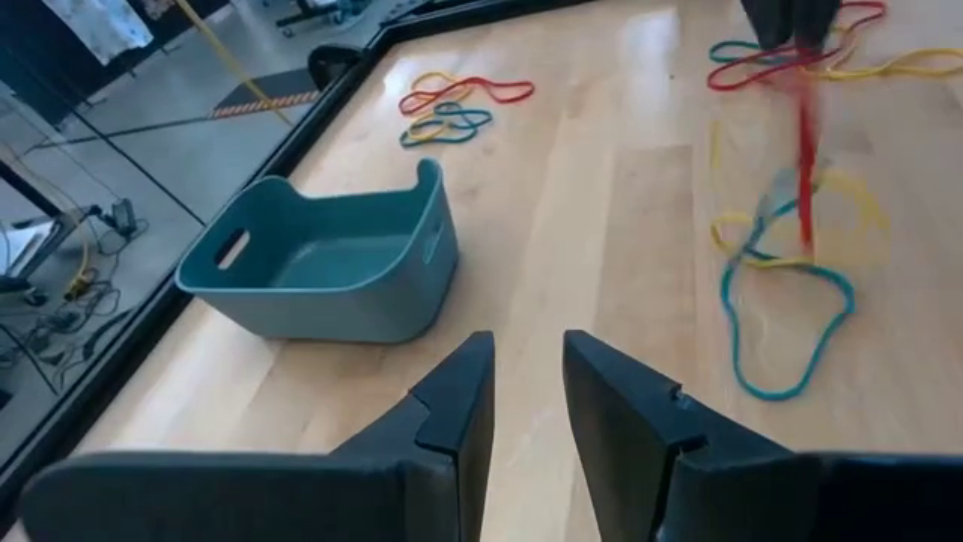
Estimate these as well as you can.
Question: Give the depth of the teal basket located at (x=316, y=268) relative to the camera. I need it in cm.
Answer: I'd say 34.0 cm.

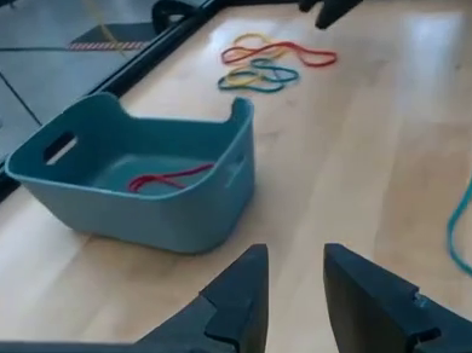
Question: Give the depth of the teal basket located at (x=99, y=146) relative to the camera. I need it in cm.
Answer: I'd say 31.7 cm.

